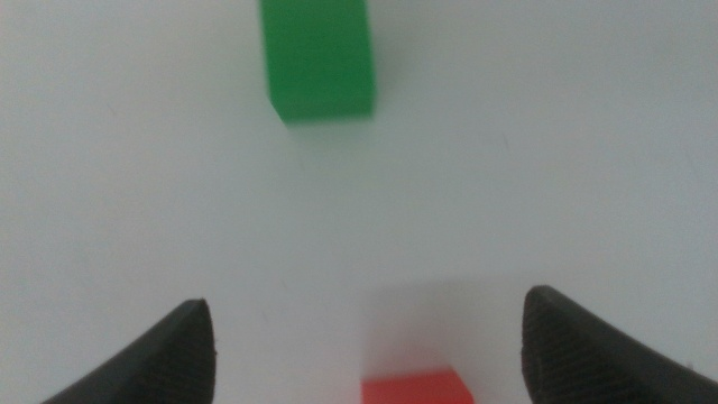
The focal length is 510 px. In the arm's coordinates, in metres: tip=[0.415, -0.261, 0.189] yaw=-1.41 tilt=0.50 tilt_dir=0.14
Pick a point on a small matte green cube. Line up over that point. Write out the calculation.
Small matte green cube: pixel (318, 44)
Going straight down, the gripper lands at: (370, 289)
Error right in the picture ≈ -0.018 m
Error up in the picture ≈ 0.113 m
Picture right, in the arm's axes = (cos(yaw), sin(yaw)) = (cos(-1.41), sin(-1.41)) = (0.160, -0.987)
Picture up, in the arm's axes = (-sin(yaw), cos(yaw)) = (0.987, 0.160)
Move = error right × picture right + error up × picture up = -0.018 × (0.160, -0.987) + 0.113 × (0.987, 0.160) = (0.109, 0.036) m
New position = tip + move = (0.415, -0.261) + (0.109, 0.036) = (0.524, -0.225) m
Distance to move = √(0.109² + 0.036²) = 0.115 m
Lined up before the move (within 0.02 m)? 0.115 ≥ 0.02, so no
